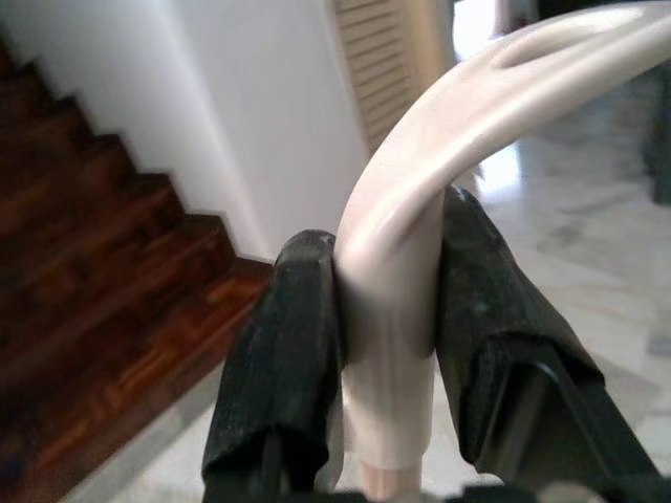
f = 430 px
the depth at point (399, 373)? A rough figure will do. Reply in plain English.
The z-distance from the camera to point (399, 373) is 0.09 meters.
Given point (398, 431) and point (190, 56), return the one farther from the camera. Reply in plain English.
From the camera's viewpoint, the farther of point (398, 431) and point (190, 56) is point (190, 56).
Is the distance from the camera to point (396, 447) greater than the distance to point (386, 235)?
yes
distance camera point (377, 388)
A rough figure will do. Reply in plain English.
Relative to the camera, point (377, 388) sits at a depth of 0.09 meters.
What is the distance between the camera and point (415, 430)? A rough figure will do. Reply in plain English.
Point (415, 430) lies at roughly 0.10 meters from the camera.
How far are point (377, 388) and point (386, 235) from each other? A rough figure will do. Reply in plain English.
A straight line from point (377, 388) to point (386, 235) would be 0.04 meters long.
